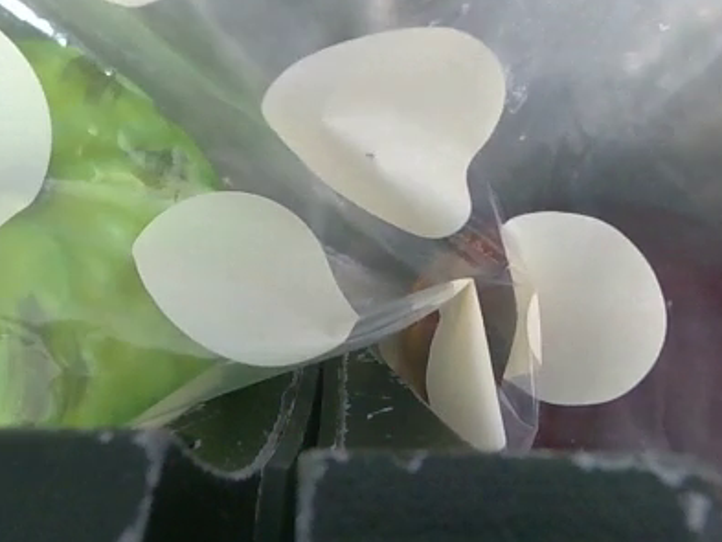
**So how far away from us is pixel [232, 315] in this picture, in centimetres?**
14.2 cm

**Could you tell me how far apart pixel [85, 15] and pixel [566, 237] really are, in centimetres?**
10.8 cm

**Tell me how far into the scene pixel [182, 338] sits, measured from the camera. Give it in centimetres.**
14.0 cm

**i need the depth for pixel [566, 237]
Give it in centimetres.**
15.9 cm

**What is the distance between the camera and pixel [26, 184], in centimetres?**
13.3 cm

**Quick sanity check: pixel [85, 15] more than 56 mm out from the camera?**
Yes

